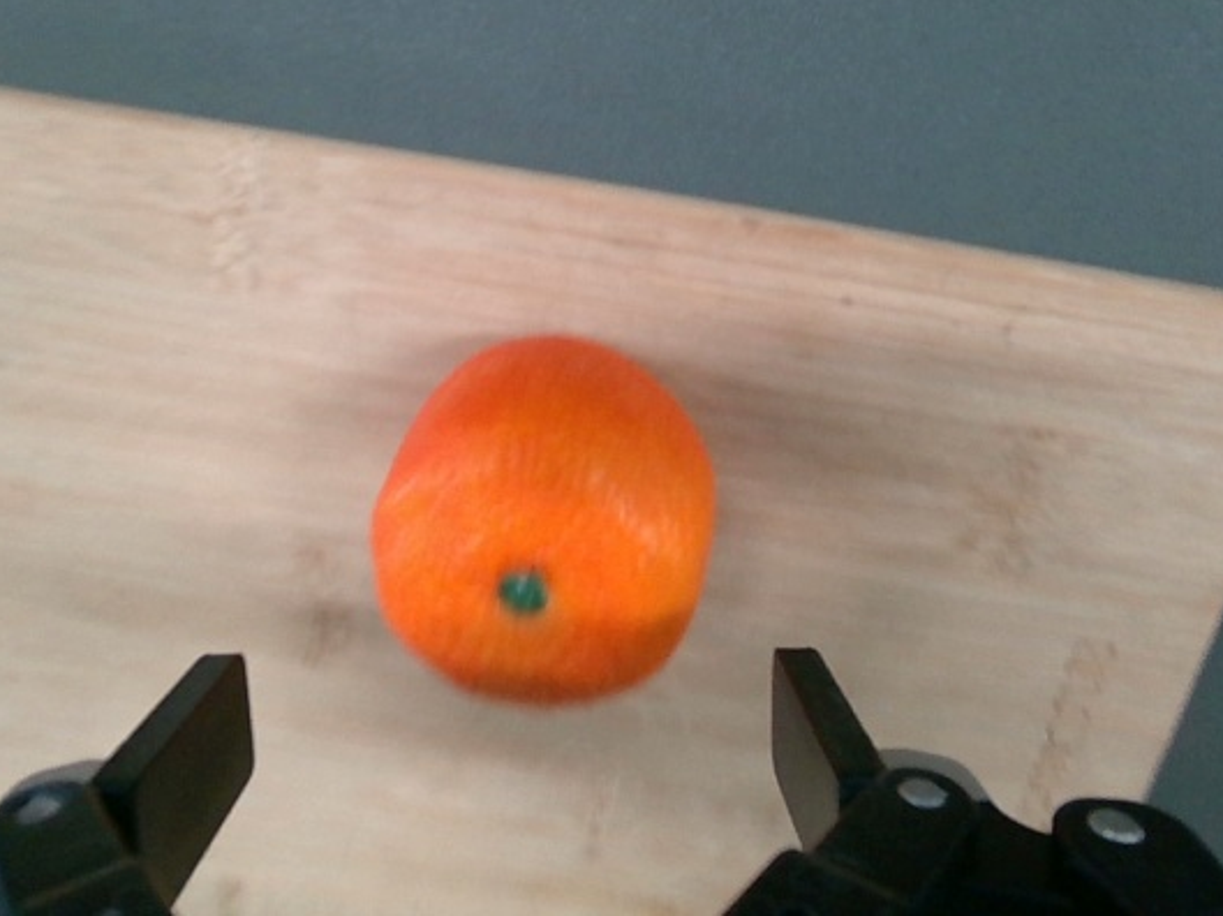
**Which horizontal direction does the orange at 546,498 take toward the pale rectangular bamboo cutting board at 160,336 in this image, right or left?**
left

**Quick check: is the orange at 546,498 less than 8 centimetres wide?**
yes

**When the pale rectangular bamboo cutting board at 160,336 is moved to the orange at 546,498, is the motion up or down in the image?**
down

